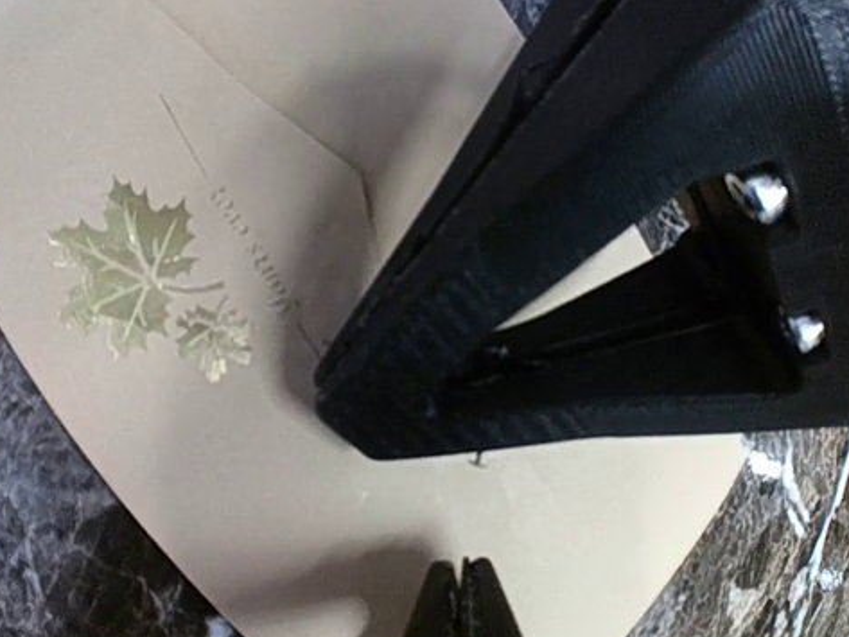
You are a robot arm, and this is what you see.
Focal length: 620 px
Q: How long is a straight line from the fingertips to the tan-brown paper envelope at 51,94? Tell me briefly.
A: The tan-brown paper envelope at 51,94 sits 10.1 centimetres from the gripper's fingertips.
